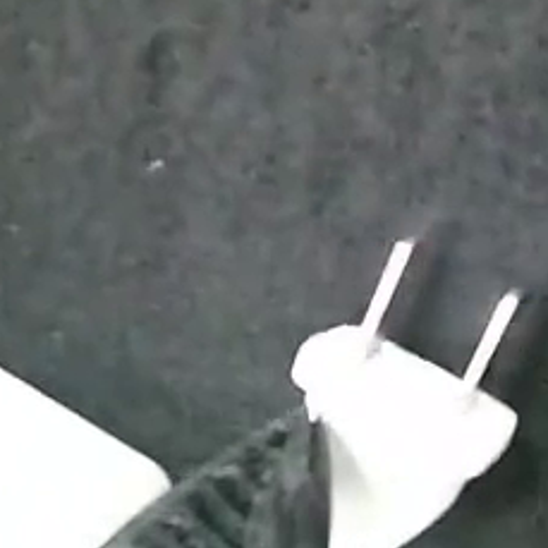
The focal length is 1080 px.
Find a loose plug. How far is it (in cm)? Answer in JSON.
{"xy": [398, 424], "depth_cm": 11.7}
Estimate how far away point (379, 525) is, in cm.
11.9
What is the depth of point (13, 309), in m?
0.13
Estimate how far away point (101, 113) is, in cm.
12.3
